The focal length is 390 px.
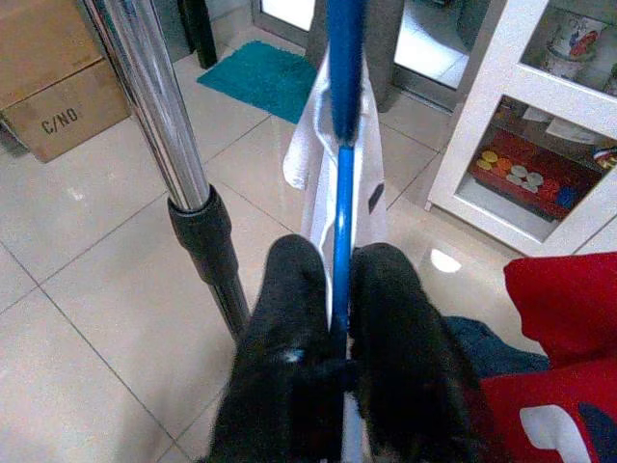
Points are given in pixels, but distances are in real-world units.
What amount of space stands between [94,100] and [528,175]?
3.908 ft

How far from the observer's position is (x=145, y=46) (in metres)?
0.144

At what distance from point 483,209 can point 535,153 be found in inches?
6.19

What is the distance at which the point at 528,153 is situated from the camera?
83.4 cm

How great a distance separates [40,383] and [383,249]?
1.013 metres

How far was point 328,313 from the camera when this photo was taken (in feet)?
0.254

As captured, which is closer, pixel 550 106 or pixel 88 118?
pixel 550 106

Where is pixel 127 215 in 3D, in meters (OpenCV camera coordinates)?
(-0.487, -0.034, 1.047)

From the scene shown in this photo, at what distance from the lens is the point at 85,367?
849 mm

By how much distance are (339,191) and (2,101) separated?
4.157 ft

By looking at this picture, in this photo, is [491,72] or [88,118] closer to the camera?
[491,72]

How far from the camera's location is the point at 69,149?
3.904ft

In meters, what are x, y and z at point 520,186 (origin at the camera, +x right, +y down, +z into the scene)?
(0.469, -0.092, 0.857)

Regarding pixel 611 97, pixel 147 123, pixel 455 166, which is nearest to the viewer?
pixel 147 123

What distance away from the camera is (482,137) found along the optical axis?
0.800 m

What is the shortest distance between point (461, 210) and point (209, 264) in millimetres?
794

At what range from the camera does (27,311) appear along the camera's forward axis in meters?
0.926

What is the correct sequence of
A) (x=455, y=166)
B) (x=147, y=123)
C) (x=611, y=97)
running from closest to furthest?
(x=147, y=123), (x=611, y=97), (x=455, y=166)

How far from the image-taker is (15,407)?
81.2 cm

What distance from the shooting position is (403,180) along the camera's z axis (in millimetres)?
1035

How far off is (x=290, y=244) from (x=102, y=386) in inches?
36.18

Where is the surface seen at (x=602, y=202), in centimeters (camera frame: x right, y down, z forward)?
(55.2, -4.9, 72.6)

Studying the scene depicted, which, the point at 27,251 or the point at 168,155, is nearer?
the point at 168,155
